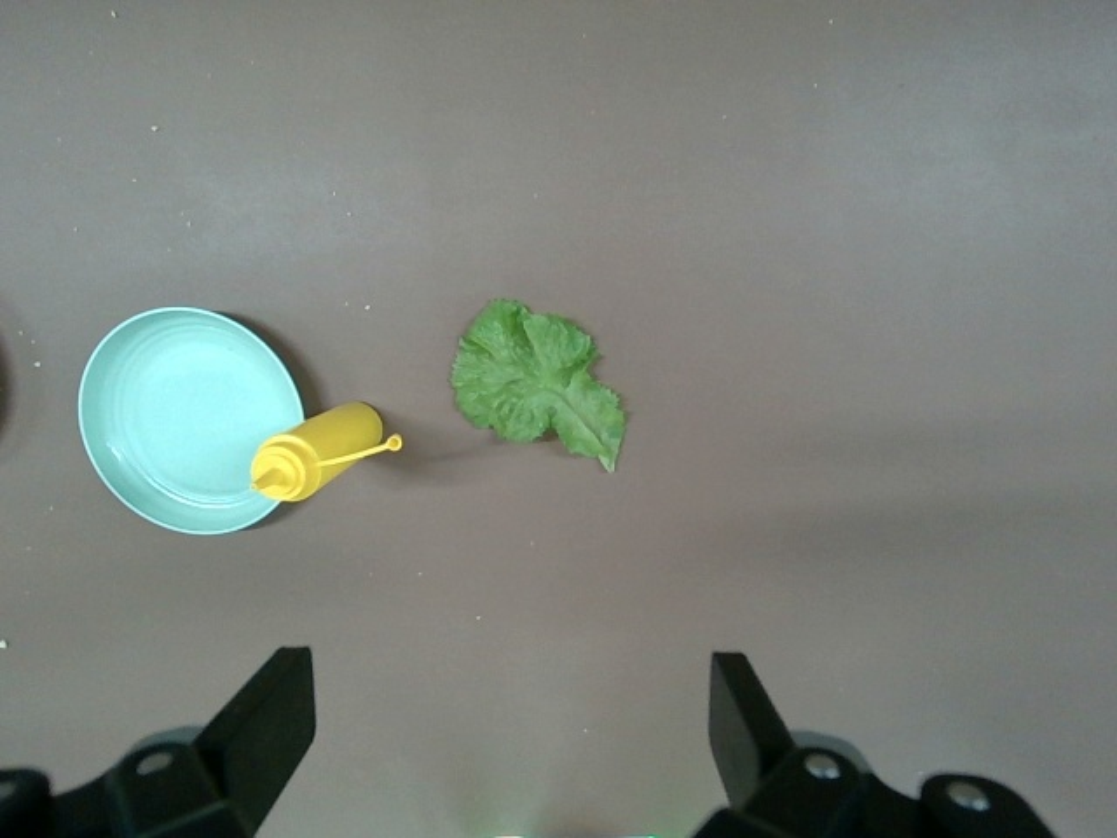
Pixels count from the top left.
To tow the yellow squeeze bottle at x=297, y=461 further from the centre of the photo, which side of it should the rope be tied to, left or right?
left
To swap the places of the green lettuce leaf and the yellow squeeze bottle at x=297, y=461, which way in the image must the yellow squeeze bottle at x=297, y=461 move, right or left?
right
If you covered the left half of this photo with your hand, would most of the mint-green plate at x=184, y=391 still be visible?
no
